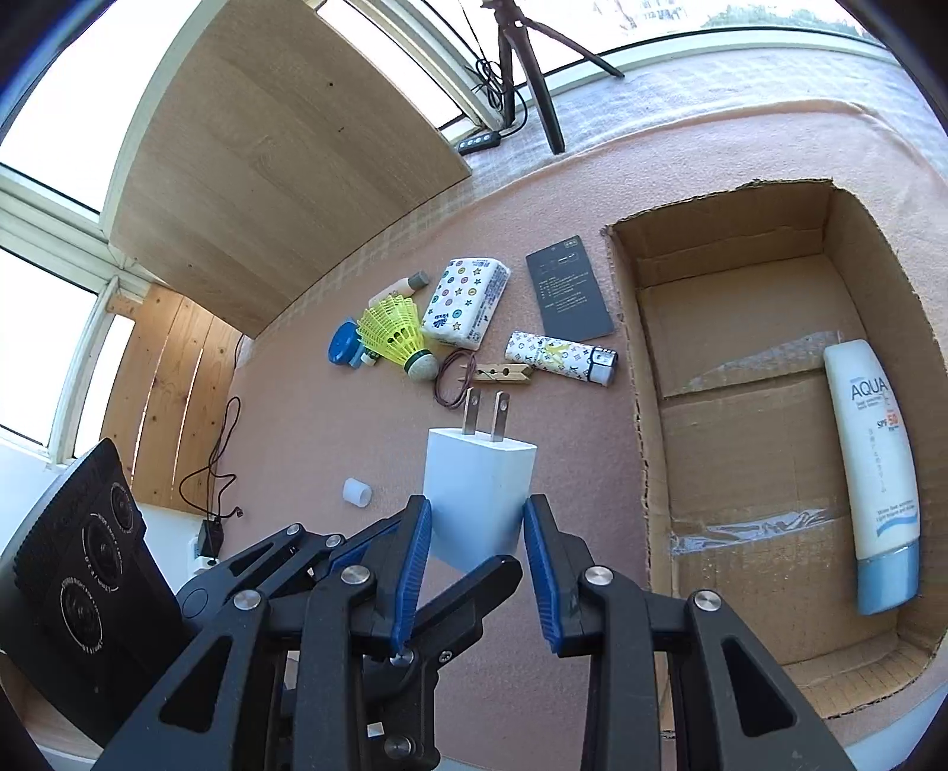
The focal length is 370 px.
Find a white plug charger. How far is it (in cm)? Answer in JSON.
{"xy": [479, 475], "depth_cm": 11.3}
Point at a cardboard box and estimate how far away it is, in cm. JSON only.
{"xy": [739, 284], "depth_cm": 17.8}
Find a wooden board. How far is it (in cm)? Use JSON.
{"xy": [278, 151], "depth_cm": 32.3}
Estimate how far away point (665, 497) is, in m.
0.167
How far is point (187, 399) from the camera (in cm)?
58.0
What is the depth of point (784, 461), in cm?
14.3
